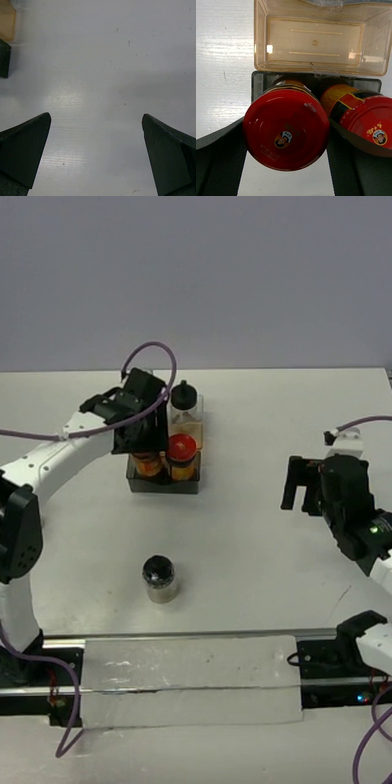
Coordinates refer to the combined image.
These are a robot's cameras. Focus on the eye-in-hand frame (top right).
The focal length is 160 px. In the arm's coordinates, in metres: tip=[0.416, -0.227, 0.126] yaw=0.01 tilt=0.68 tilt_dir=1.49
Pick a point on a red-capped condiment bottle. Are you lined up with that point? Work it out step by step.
Red-capped condiment bottle: at (286, 128)
Going straight down, the gripper lands at: (287, 117)
Offset right in the image ≈ -0.002 m
Offset up in the image ≈ 0.005 m (measured parallel to the ground, though from here the point appears below the landing spot)
Image right, in the arm's axes = (cos(yaw), sin(yaw)) = (cos(0.01), sin(0.01)) = (1.000, 0.010)
Image up, in the arm's axes = (-sin(yaw), cos(yaw)) = (-0.010, 1.000)
Move = offset right × image right + offset up × image up = -0.002 × (1.000, 0.010) + 0.005 × (-0.010, 1.000) = (-0.002, 0.005) m
Goal = tip + move = (0.416, -0.227) + (-0.002, 0.005) = (0.414, -0.222) m
Distance to move = √((-0.002)² + 0.005²) = 0.005 m
Lined up (within 0.02 m)? 0.005 < 0.02, so yes
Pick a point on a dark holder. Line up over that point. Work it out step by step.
Dark holder: at (260, 80)
Going straight down, the gripper lands at: (287, 117)
Offset right in the image ≈ -0.031 m
Offset up in the image ≈ 0.030 m
Image right, in the arm's axes = (cos(yaw), sin(yaw)) = (cos(0.01), sin(0.01)) = (1.000, 0.010)
Image up, in the arm's axes = (-sin(yaw), cos(yaw)) = (-0.010, 1.000)
Move = offset right × image right + offset up × image up = -0.031 × (1.000, 0.010) + 0.030 × (-0.010, 1.000) = (-0.031, 0.030) m
Goal = tip + move = (0.416, -0.227) + (-0.031, 0.030) = (0.385, -0.197) m
Distance to move = √((-0.031)² + 0.030²) = 0.043 m
Lined up already (within 0.02 m)? 0.043 ≥ 0.02, so no
